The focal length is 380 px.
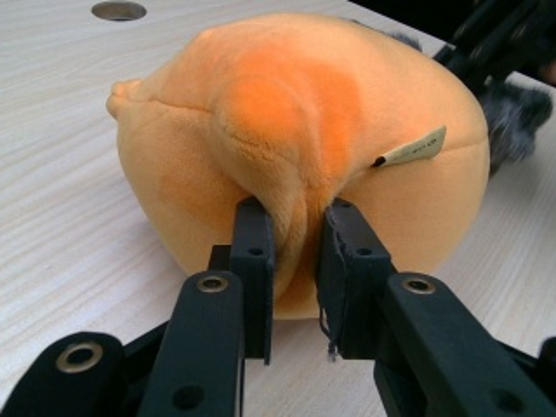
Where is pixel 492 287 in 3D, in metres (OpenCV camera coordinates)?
(0.109, 0.040, 0.197)

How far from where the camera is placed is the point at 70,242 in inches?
6.79

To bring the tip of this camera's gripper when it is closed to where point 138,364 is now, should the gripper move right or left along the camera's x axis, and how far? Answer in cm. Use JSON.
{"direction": "left", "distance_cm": 2.8}

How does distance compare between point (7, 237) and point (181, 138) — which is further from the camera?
point (7, 237)

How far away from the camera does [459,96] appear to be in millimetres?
107

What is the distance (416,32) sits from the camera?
43.3 centimetres

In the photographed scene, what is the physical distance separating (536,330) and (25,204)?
10.08 inches

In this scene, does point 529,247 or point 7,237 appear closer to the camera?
point 7,237

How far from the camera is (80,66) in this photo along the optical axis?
10.89 inches

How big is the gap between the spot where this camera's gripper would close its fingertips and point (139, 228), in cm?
10.2

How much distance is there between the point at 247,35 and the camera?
0.306 feet

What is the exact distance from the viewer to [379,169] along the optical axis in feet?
0.317

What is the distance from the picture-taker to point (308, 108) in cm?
8.6

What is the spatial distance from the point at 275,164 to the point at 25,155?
18.7 cm

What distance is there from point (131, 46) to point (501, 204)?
0.302m

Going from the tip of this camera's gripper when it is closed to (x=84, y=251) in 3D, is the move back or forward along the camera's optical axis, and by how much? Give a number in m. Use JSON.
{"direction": "forward", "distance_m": 0.057}

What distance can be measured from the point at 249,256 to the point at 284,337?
0.098 meters

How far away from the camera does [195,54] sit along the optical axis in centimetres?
9.6

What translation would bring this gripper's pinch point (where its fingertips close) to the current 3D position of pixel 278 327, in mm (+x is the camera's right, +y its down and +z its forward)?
(-4, 44, 48)

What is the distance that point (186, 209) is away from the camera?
0.100 m

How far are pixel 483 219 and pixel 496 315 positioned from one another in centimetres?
6.7

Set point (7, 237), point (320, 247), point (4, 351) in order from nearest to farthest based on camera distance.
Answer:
point (320, 247) < point (4, 351) < point (7, 237)

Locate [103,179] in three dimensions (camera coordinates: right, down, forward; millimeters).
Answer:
(-96, -16, 203)

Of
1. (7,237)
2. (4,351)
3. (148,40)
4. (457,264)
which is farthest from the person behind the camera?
(148,40)

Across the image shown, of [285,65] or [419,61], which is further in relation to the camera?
[419,61]

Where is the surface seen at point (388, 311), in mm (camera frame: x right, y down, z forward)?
(19, 18, 67)

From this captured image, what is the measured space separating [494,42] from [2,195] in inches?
10.10
